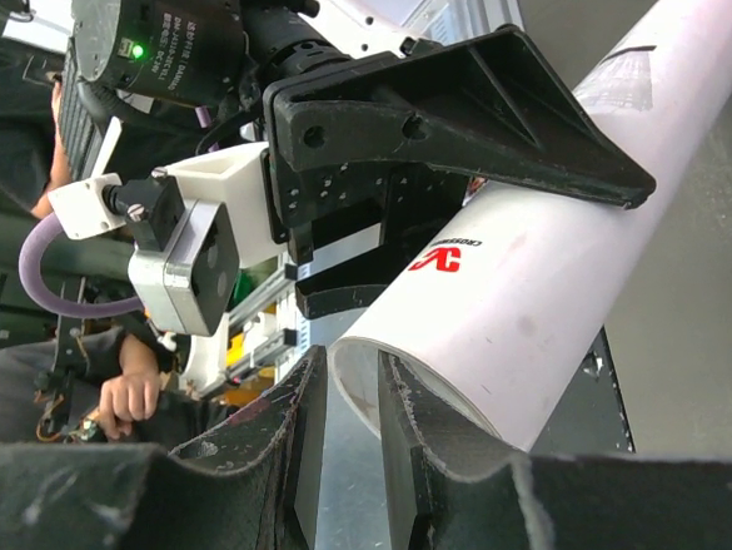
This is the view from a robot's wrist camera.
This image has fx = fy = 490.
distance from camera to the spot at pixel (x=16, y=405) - 90.4 centimeters
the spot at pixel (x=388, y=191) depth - 21.6 centimeters
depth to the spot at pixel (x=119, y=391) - 73.6 centimeters
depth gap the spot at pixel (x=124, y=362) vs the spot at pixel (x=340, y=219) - 75.5 centimeters
